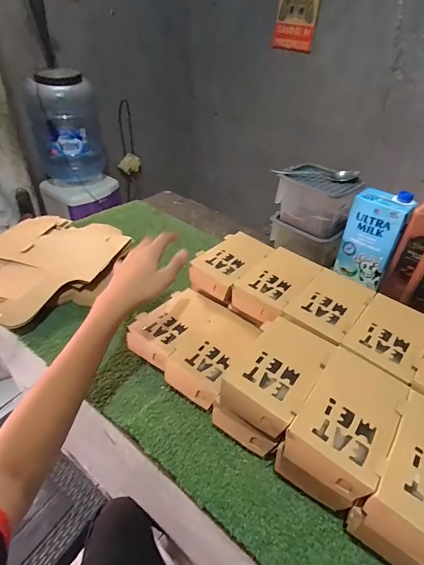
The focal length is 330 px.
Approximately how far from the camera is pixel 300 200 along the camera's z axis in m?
0.754

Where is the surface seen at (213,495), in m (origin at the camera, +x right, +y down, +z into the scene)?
(0.002, 0.250, 0.393)

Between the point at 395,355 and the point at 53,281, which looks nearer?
the point at 395,355

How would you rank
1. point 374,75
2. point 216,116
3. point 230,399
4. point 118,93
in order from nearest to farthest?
point 230,399
point 374,75
point 118,93
point 216,116

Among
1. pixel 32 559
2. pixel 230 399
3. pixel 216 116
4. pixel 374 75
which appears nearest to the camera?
pixel 230 399

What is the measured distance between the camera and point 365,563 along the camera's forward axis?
13.85 inches

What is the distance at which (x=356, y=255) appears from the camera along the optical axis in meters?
0.675

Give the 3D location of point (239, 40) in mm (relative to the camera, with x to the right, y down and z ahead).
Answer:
(144, -1281, 1775)

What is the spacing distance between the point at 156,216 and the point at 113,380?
0.525 meters

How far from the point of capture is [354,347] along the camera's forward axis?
442mm

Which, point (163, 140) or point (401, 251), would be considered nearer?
point (401, 251)

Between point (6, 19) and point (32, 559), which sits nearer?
point (32, 559)

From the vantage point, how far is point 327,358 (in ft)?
1.396

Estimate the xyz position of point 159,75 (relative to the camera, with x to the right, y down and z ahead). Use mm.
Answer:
(-289, -1136, 1839)

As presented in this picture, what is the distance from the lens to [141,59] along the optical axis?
174.2 cm

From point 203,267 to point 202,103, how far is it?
1752 millimetres

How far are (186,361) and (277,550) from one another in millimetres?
237

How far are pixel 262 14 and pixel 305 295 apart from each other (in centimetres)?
177.8

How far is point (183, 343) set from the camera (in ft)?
1.652

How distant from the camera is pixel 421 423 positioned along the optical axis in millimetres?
363

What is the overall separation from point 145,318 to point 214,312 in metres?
0.114

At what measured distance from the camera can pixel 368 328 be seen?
0.473m

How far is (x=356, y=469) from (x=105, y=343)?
0.990ft
